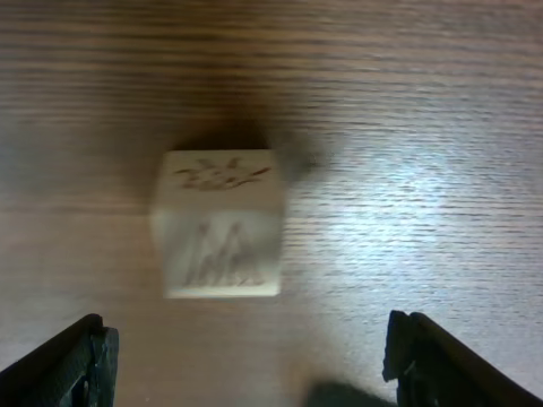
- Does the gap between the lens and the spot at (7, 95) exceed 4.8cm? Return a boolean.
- True
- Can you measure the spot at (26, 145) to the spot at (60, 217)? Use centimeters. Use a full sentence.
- The direct distance between the spot at (26, 145) and the spot at (60, 217) works out to 3cm.
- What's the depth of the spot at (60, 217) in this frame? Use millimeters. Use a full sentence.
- Relative to the camera, the spot at (60, 217) sits at a depth of 115mm.
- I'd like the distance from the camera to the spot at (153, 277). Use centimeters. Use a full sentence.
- Relative to the camera, the spot at (153, 277) sits at a depth of 13cm.
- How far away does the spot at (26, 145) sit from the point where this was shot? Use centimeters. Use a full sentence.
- Seen from the camera, the spot at (26, 145) lies at a depth of 10cm.
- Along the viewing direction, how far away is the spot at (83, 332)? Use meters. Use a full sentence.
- The z-distance from the camera to the spot at (83, 332) is 0.07m.
